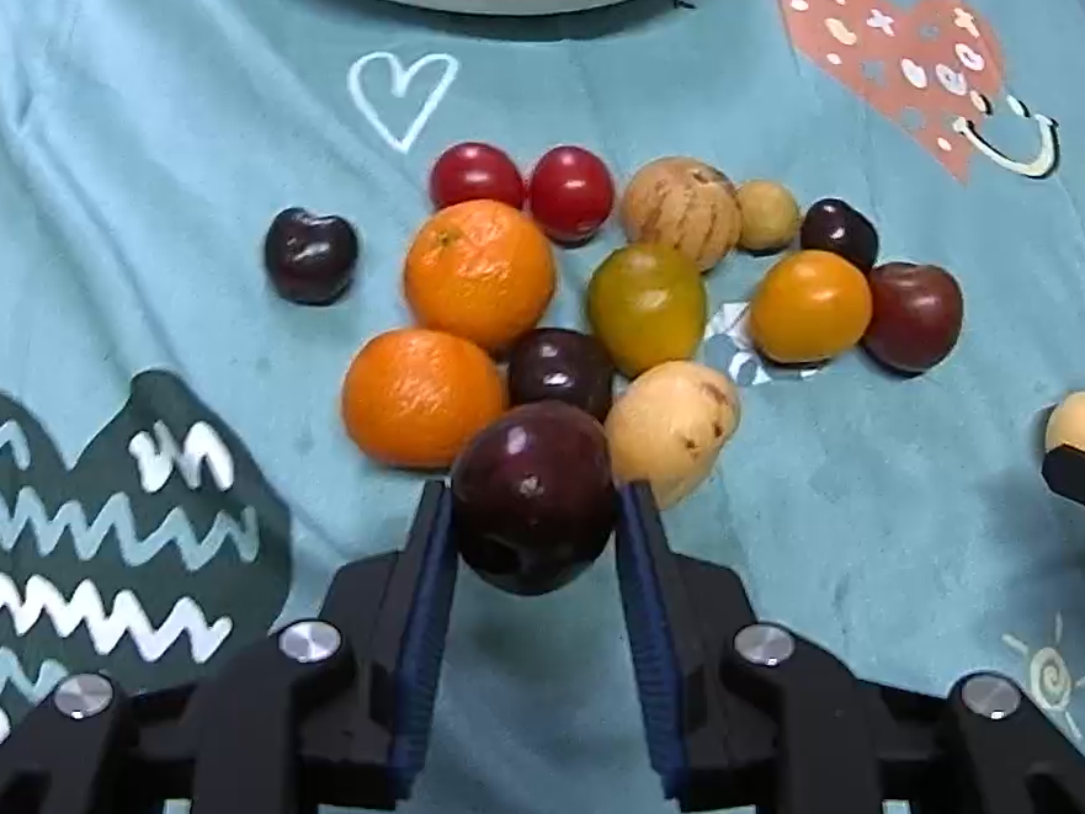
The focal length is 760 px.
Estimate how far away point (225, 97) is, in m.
0.270
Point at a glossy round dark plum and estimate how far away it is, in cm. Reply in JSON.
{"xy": [535, 496], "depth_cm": 10.8}
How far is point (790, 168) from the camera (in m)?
0.294
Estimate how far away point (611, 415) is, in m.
0.206
